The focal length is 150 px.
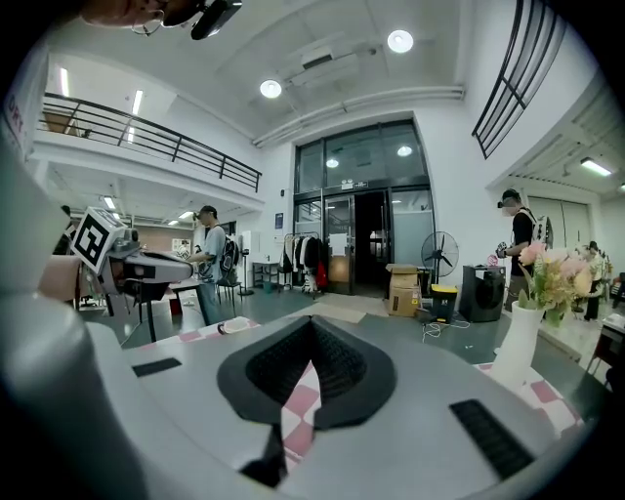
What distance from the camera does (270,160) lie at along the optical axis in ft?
14.628

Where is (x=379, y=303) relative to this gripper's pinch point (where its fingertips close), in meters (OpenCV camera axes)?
(1.381, 1.159, 2.696)

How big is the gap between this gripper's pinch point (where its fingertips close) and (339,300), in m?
3.259

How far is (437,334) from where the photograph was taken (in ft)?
4.661

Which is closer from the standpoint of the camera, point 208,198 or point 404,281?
point 404,281

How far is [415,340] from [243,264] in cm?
381.2

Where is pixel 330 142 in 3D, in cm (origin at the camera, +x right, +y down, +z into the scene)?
(52.1, -308.4, 389.4)

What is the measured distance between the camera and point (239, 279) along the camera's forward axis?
361.0cm

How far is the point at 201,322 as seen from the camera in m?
1.790

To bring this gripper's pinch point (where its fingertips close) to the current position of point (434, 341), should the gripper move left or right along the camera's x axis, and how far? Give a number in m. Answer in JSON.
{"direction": "right", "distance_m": 1.475}

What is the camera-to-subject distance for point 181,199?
305.5 centimetres

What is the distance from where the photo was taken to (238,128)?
363.1 cm

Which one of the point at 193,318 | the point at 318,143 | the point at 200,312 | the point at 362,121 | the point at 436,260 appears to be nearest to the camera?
the point at 193,318

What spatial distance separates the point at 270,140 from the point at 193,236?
187.54 inches

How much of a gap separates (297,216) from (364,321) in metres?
3.267

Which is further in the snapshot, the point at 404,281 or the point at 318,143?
the point at 318,143

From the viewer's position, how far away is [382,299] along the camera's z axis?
3.023 meters

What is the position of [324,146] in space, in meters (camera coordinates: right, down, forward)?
(0.345, -2.939, 3.952)

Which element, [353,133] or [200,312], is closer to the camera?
[200,312]

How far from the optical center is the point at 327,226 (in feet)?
12.304

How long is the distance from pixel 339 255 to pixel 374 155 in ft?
8.928

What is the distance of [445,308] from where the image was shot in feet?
5.392

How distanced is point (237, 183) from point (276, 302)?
3462 mm

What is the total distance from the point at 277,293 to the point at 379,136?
492.6 cm

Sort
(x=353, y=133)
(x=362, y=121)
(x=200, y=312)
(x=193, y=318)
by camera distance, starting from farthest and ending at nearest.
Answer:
(x=353, y=133) > (x=362, y=121) > (x=200, y=312) > (x=193, y=318)

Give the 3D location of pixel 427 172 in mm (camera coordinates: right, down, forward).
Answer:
(2572, -1638, 2646)

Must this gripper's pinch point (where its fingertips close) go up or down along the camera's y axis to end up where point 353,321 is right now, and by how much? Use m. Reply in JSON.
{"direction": "down", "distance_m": 1.137}
